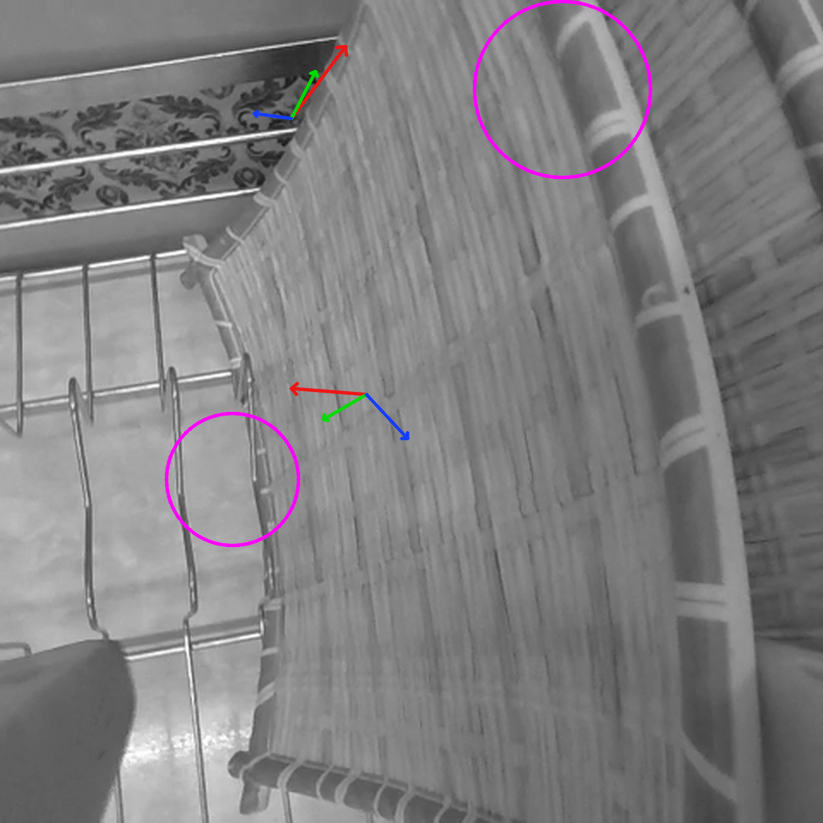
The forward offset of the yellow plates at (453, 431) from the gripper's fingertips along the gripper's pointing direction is seven centimetres.
